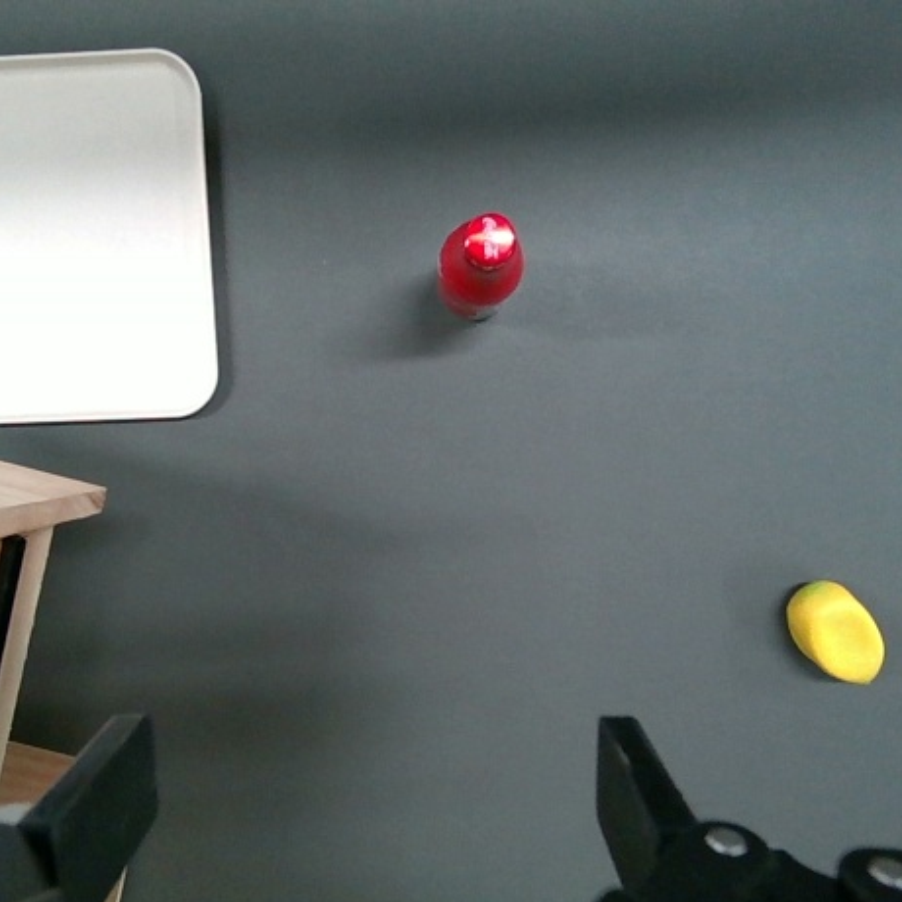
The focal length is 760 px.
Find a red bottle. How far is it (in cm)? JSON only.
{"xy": [481, 255], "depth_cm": 41.0}
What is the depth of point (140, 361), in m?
0.58
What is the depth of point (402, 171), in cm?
56.1
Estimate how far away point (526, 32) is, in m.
0.55
